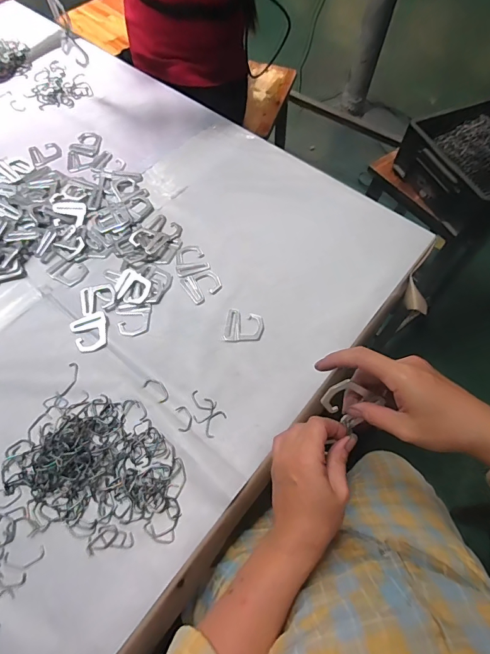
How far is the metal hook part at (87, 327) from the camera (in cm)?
52.0
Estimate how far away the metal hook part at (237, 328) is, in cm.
52.7
